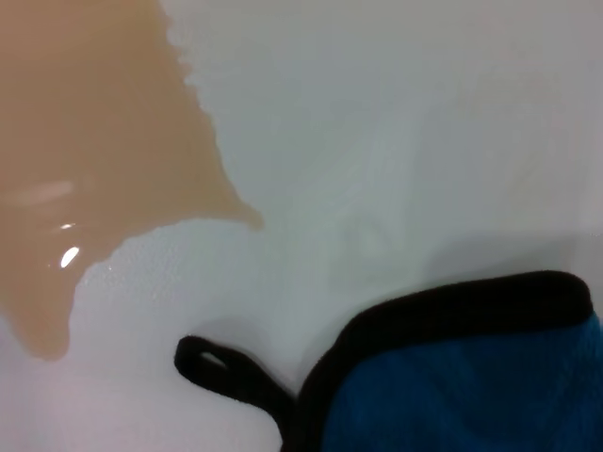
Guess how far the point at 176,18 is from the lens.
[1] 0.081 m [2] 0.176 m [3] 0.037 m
[2] 0.176 m
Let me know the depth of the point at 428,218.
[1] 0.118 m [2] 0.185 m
[2] 0.185 m
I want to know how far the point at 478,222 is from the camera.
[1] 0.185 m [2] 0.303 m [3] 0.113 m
[1] 0.185 m
